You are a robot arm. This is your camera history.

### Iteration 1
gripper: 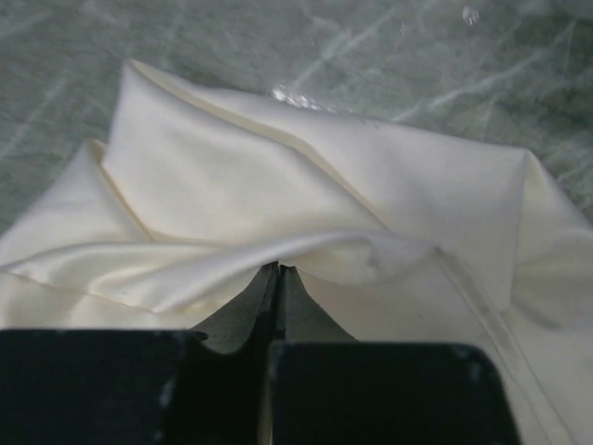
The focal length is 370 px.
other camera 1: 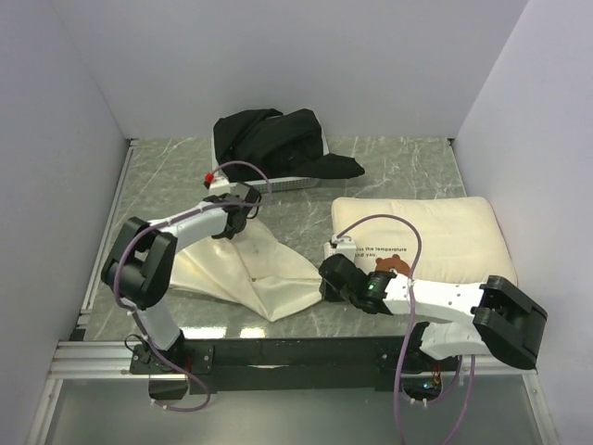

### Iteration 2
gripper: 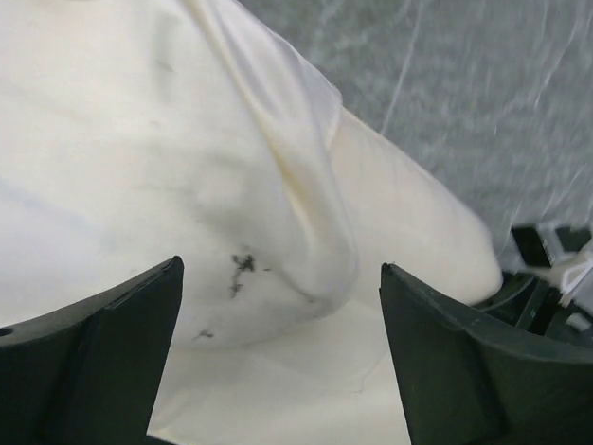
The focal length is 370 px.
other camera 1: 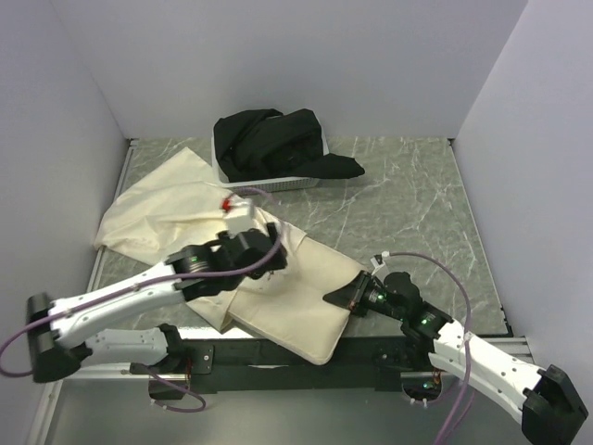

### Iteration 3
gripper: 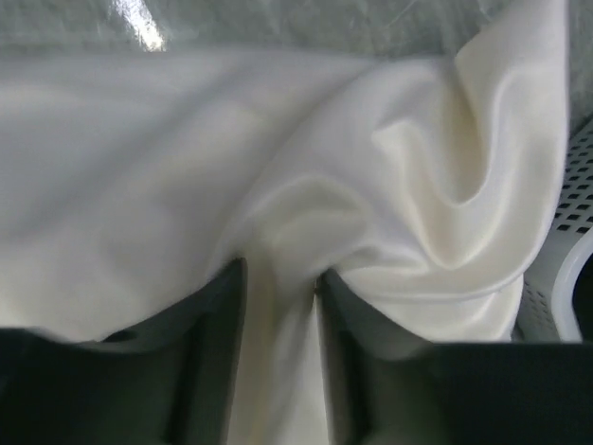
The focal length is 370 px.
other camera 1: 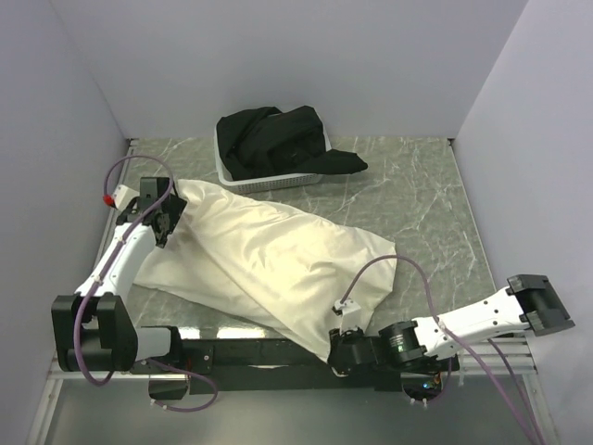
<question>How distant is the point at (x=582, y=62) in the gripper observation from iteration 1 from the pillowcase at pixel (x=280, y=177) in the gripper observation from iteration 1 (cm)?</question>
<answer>About 14.1 centimetres.</answer>
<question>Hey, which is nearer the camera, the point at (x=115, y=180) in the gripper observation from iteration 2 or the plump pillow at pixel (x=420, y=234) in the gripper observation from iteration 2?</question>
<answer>The point at (x=115, y=180) in the gripper observation from iteration 2 is closest.</answer>
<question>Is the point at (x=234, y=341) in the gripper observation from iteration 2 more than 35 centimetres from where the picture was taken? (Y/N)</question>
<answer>N</answer>
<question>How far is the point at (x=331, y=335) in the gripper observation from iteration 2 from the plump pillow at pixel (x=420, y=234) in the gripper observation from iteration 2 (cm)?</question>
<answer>~10.6 centimetres</answer>
